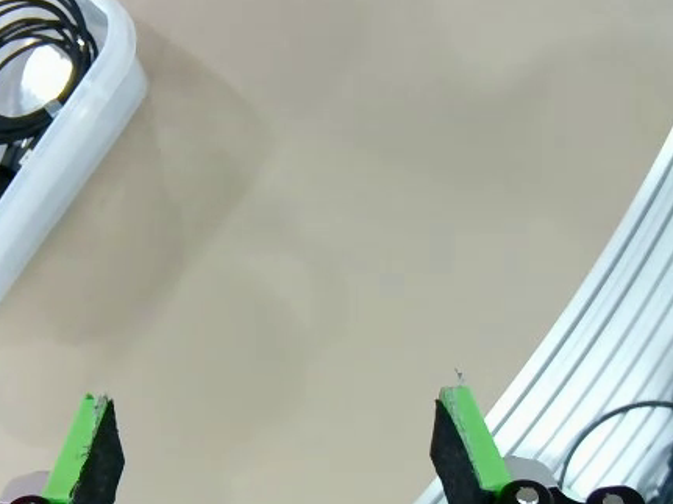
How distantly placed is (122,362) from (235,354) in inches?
3.54

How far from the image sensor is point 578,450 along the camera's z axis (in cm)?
56.0

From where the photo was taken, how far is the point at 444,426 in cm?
13.3

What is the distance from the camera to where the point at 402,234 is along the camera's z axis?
0.413 m

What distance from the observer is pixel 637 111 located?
0.417 metres

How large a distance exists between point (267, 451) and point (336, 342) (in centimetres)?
10.0

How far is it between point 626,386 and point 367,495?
13.22 inches

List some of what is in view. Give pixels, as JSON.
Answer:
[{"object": "bin", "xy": [124, 85]}]

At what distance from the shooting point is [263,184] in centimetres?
41.3

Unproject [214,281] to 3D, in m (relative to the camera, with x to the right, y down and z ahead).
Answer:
(-0.090, 0.022, 0.412)

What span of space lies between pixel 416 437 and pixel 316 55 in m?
0.299

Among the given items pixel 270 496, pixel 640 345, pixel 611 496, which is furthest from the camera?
pixel 640 345

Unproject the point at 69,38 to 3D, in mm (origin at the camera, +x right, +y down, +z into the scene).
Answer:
(-199, -165, 376)

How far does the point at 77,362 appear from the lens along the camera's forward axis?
0.410m

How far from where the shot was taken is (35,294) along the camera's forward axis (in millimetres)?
410

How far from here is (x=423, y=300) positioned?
0.413m

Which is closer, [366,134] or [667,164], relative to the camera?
[366,134]

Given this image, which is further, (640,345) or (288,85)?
(640,345)
